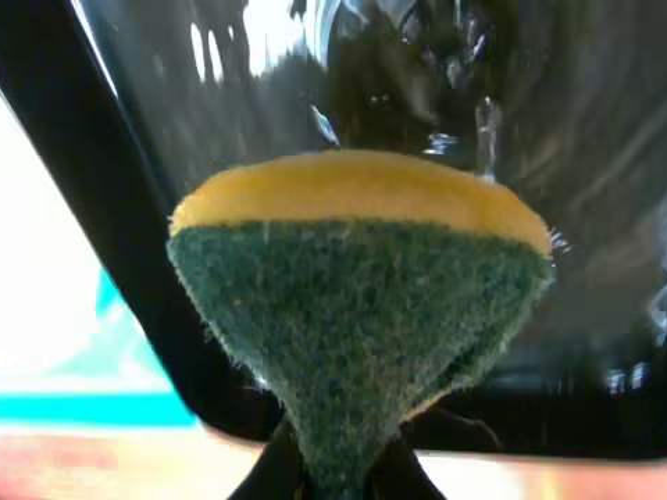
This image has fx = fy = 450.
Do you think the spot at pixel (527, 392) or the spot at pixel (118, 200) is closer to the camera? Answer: The spot at pixel (118, 200).
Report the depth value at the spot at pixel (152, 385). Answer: 0.244 m.
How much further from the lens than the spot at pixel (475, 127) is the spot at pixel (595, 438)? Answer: 0.033 m.
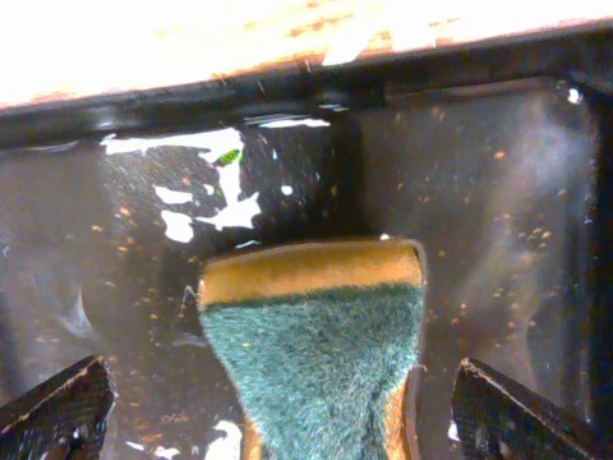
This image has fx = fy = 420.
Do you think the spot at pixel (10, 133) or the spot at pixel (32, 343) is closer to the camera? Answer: The spot at pixel (10, 133).
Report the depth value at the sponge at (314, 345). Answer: 0.101 m.
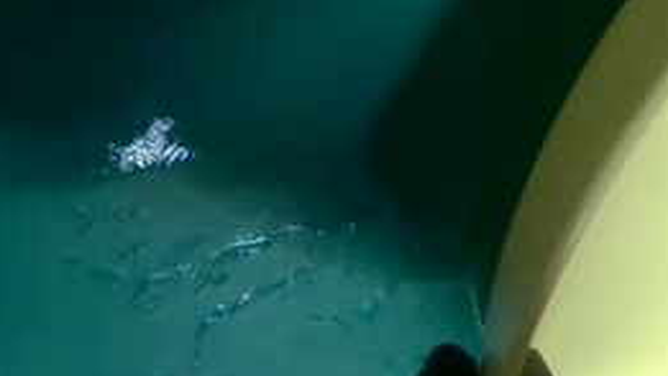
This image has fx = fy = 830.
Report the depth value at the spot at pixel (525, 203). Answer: 0.096 m.
